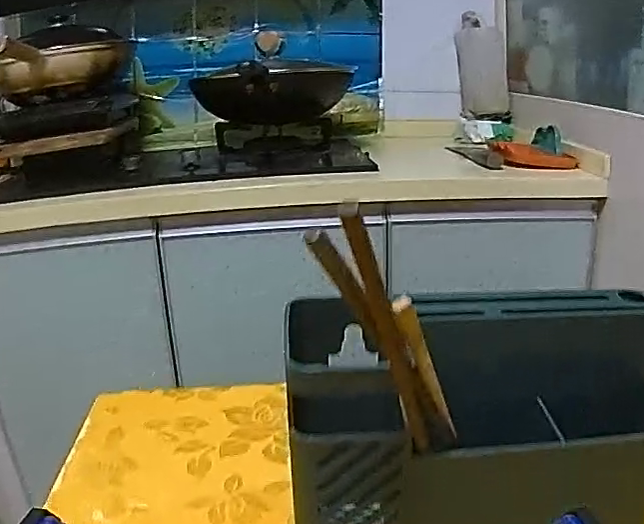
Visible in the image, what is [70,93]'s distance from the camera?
1077 mm

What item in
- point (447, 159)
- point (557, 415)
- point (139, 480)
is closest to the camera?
point (557, 415)

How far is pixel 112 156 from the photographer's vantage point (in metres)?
1.13

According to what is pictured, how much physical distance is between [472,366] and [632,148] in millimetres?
773

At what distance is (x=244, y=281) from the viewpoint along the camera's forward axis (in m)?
0.99

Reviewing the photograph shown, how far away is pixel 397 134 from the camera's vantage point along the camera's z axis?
58.85 inches

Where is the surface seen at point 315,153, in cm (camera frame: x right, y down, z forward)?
(-1.3, -21.1, 118.6)

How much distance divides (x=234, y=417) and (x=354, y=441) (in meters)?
0.27

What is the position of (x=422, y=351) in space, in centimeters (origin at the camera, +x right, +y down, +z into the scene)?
(3.9, 3.4, 23.7)

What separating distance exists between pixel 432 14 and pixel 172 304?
957 millimetres

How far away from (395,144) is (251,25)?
17.65 inches

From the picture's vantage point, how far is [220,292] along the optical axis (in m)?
0.99

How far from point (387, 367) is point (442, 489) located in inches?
2.96

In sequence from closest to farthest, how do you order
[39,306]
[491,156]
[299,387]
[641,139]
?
[299,387]
[641,139]
[39,306]
[491,156]

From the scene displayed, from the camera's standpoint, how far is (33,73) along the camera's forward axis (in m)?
1.01

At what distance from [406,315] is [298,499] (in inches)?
4.68

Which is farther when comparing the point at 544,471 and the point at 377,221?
the point at 377,221

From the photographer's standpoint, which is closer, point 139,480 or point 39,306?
point 139,480

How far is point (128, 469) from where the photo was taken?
442 mm

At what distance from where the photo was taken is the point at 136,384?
3.359 feet

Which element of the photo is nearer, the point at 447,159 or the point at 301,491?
the point at 301,491

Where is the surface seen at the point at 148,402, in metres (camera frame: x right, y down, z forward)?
(-0.160, 0.126, 0.538)

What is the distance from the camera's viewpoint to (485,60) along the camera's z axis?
4.437 ft
